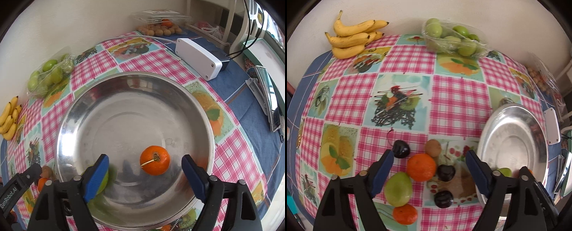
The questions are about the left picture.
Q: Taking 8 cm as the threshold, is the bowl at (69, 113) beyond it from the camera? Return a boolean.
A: true
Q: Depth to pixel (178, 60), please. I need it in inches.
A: 9.0 in
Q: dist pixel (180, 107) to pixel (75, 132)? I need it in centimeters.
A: 18.1 cm
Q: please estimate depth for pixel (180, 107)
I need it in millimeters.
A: 161 mm
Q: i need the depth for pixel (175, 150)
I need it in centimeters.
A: 14.7 cm
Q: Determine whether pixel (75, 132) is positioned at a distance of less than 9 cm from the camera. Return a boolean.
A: false
